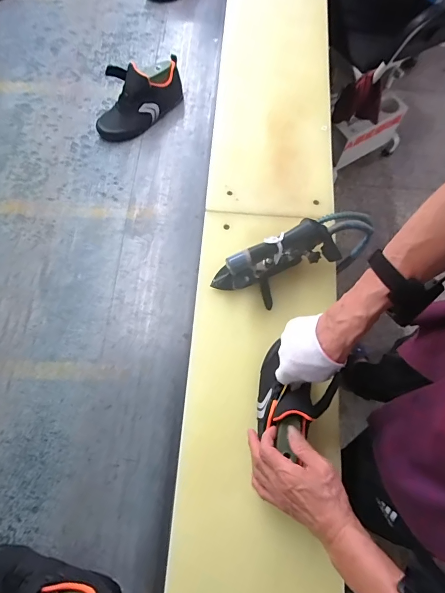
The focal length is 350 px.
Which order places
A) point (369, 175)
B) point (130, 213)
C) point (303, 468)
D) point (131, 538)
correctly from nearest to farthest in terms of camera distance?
point (303, 468) < point (131, 538) < point (130, 213) < point (369, 175)

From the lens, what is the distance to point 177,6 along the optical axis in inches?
40.94

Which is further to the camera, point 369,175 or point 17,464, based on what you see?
point 369,175

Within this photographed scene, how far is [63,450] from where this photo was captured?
631mm

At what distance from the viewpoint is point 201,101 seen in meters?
0.908

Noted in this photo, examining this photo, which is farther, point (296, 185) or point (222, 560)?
point (296, 185)

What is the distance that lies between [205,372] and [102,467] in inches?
9.73

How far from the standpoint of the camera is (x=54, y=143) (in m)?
0.861

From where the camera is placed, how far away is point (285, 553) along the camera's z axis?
0.551 meters

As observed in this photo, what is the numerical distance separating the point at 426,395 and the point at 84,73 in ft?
3.555

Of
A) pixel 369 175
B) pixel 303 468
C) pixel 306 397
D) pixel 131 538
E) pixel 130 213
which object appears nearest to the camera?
pixel 303 468

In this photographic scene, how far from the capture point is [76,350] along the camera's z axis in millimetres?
689

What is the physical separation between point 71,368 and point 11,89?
0.784 m

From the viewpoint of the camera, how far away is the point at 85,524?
58.8 cm

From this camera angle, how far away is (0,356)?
68.5cm

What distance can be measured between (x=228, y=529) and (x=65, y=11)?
139.2cm

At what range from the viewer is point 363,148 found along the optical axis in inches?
65.33

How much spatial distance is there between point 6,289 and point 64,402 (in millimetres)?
274

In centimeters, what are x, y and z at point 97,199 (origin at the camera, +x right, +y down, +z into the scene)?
(-28.6, -22.2, 80.5)

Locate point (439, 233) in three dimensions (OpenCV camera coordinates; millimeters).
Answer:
(232, -68, 375)

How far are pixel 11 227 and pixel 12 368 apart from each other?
31.7 cm

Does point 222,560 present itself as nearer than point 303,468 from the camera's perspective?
No

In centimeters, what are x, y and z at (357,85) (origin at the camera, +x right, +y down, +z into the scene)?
(45.2, -70.7, 117.3)
